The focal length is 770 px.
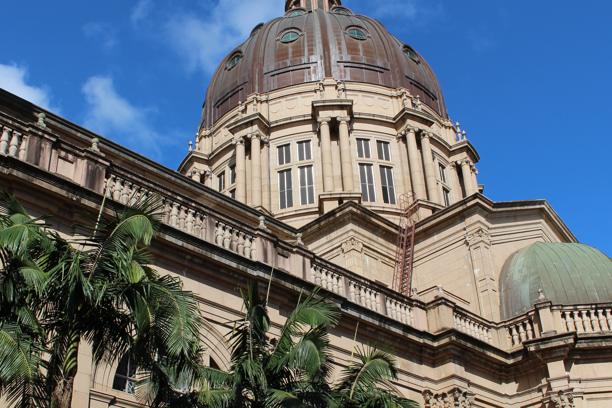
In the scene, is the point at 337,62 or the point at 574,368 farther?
the point at 337,62

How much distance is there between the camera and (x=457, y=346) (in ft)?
73.8

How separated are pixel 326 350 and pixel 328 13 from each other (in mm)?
37061

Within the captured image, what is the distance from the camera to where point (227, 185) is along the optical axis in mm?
43918

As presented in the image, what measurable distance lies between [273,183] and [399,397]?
26924 mm

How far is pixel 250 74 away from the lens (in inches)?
1834

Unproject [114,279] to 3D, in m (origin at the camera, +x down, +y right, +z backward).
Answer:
(1.07, -2.75, -10.93)

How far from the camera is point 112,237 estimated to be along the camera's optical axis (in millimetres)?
11132

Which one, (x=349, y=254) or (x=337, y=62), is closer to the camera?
(x=349, y=254)

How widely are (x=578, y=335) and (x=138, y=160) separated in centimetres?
1529

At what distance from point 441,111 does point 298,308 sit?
36738mm

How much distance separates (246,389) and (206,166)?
34100mm

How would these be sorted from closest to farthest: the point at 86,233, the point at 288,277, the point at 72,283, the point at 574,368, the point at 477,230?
the point at 72,283 → the point at 86,233 → the point at 288,277 → the point at 574,368 → the point at 477,230

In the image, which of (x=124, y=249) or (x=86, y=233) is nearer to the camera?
(x=124, y=249)

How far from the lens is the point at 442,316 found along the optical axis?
23.0 m

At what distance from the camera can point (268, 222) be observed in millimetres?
27503

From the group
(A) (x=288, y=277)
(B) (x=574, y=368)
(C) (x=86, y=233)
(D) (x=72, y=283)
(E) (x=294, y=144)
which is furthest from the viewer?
(E) (x=294, y=144)

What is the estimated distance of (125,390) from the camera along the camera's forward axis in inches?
614

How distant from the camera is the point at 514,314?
2669 centimetres

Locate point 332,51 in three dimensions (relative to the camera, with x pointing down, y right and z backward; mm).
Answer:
(-9177, 1590, -46152)

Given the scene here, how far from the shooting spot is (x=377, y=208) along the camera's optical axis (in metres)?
39.1

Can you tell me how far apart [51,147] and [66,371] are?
7019 mm

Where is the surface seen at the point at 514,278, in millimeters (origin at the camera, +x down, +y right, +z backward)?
(2691, 7554, -27700)
